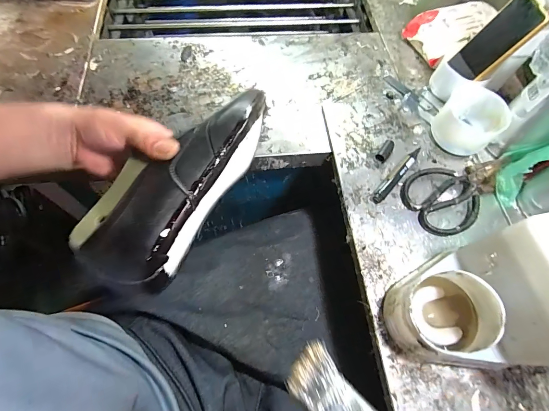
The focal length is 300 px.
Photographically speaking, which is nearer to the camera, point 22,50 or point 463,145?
point 463,145

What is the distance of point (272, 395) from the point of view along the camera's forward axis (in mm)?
429

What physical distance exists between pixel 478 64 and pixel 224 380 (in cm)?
62.8

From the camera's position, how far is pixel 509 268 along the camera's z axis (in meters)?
0.309

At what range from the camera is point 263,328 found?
17.55 inches

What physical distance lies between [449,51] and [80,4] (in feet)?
2.483

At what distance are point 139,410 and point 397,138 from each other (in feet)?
1.659

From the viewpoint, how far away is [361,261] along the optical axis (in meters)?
0.417

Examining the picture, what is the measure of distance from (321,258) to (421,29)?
483mm

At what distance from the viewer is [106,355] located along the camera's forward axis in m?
0.305

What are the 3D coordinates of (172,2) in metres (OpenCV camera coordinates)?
(-0.257, -0.512, 0.756)

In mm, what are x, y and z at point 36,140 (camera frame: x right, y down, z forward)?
(-232, -63, 292)

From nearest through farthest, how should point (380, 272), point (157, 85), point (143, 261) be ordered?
point (143, 261), point (380, 272), point (157, 85)

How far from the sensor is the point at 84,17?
62.3 centimetres

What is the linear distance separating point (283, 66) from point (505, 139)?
15.75 inches

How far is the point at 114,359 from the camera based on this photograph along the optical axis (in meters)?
0.309

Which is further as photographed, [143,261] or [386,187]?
[386,187]

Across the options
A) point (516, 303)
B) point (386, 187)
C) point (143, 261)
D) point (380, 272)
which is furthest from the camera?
point (386, 187)

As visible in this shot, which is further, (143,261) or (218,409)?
(218,409)

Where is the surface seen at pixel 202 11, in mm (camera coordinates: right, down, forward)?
(-182, -491, 762)

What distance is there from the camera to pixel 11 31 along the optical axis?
1.956 ft

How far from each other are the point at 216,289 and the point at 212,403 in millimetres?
147

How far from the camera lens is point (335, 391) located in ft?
0.479
